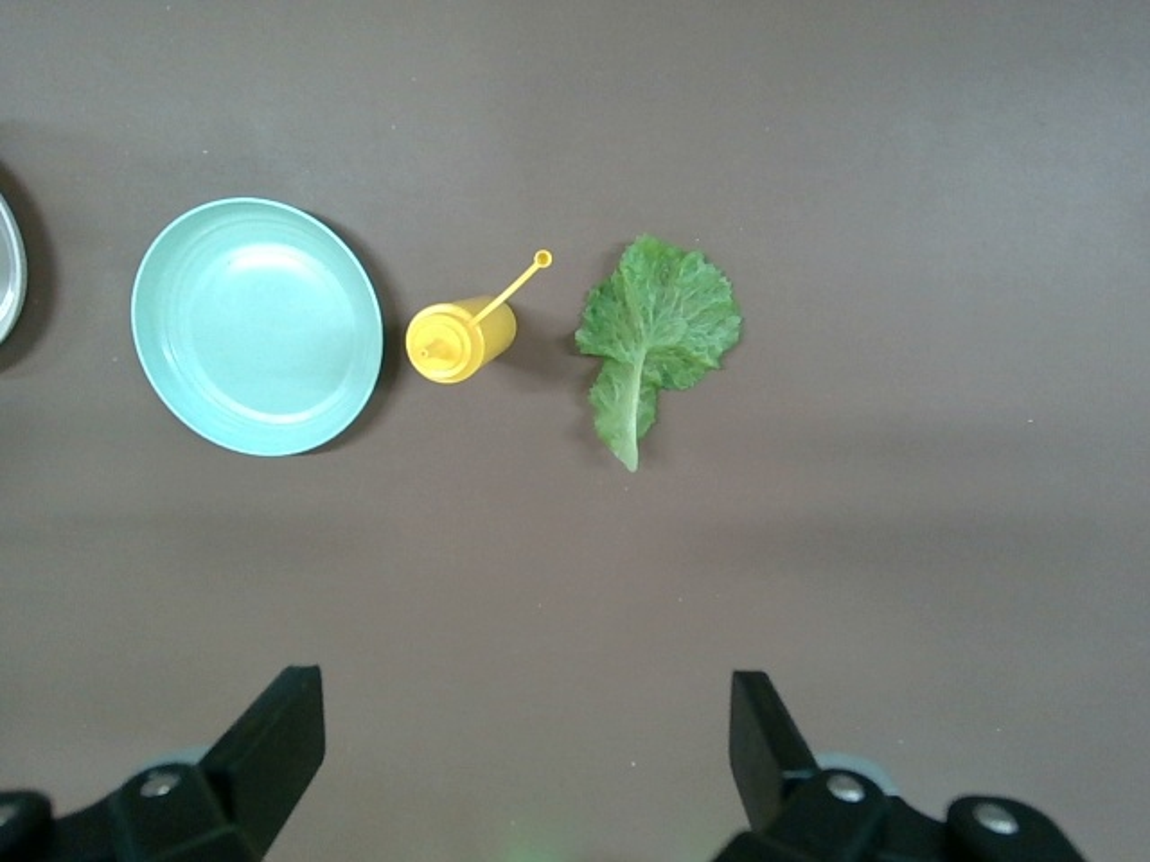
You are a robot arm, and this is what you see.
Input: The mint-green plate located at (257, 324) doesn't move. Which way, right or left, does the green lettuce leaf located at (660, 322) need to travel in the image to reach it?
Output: left
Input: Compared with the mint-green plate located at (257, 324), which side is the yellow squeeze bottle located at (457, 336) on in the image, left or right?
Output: right
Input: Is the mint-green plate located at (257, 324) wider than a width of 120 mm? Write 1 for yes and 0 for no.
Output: 1
